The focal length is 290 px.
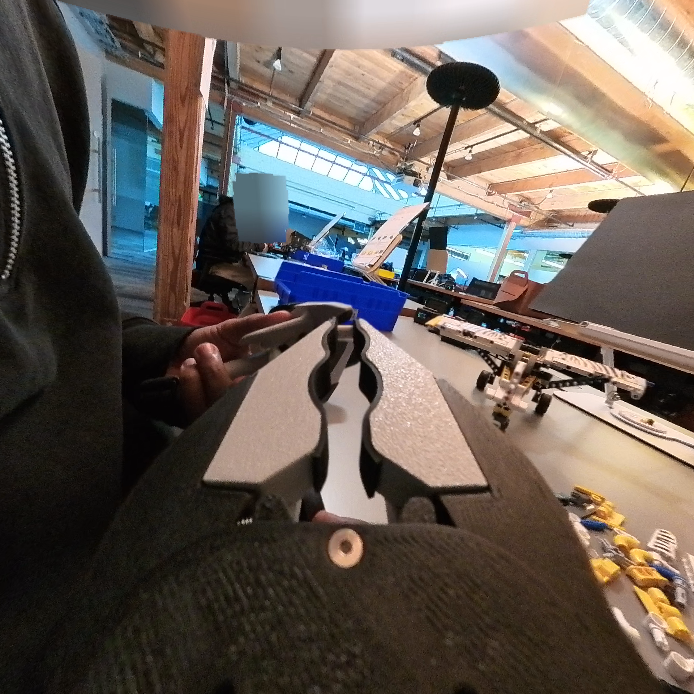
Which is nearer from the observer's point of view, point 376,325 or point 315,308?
point 315,308

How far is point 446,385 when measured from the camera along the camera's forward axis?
3.61 inches

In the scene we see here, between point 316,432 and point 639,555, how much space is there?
27.7 centimetres

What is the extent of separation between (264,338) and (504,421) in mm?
279

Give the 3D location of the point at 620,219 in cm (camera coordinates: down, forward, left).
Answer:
(-25.3, 57.7, -54.3)

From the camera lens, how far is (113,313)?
7.13 inches

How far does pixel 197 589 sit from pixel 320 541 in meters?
0.020

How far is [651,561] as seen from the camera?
0.204 meters

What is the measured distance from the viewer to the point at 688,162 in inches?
128.17

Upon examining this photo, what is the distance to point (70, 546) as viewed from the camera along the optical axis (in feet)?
0.384

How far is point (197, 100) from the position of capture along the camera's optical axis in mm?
1538

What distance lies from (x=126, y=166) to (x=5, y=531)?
6122 mm

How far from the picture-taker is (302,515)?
0.180m

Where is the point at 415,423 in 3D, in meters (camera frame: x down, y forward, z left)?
(0.020, 0.078, -0.019)

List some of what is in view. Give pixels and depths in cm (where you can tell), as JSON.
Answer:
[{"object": "dark zippered jacket", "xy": [45, 262], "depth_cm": 14.9}, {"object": "seated person", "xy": [225, 240], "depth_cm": 234.2}, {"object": "black pole lamp", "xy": [433, 180], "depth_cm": 178.8}, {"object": "grey table", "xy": [432, 360]}]

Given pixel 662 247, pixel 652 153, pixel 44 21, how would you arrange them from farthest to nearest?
pixel 652 153 → pixel 662 247 → pixel 44 21

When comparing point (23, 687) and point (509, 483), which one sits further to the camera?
point (23, 687)

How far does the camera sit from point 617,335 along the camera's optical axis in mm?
461
